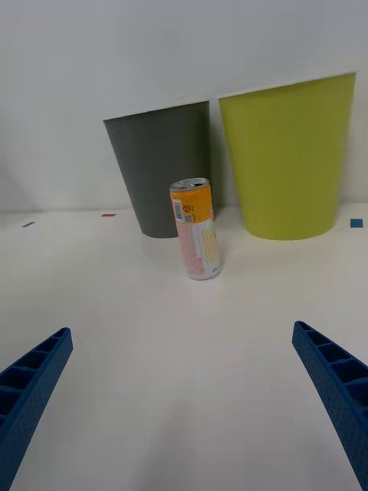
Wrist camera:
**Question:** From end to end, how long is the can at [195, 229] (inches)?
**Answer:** Probably 5.5 inches.

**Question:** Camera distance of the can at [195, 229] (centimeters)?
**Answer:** Estimated at 38.8 centimeters.

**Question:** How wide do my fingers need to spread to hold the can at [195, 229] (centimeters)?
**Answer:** Something like 5.0 centimeters.

